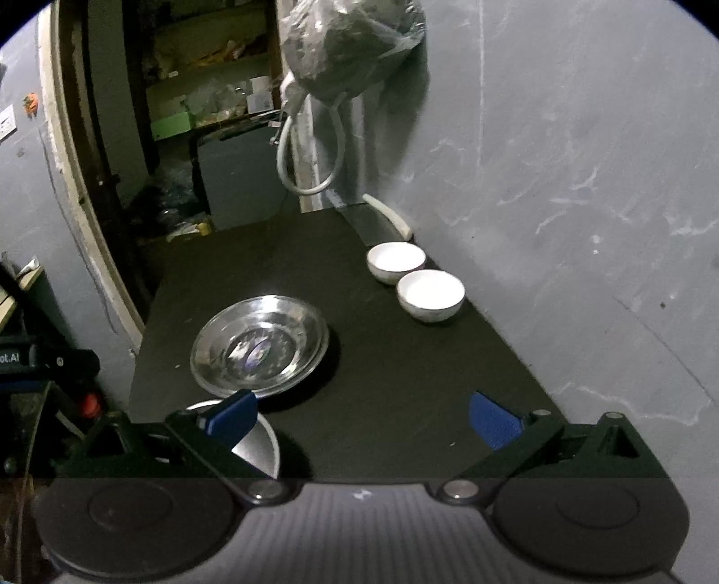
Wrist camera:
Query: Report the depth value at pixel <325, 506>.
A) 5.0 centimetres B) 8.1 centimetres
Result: A) 5.0 centimetres
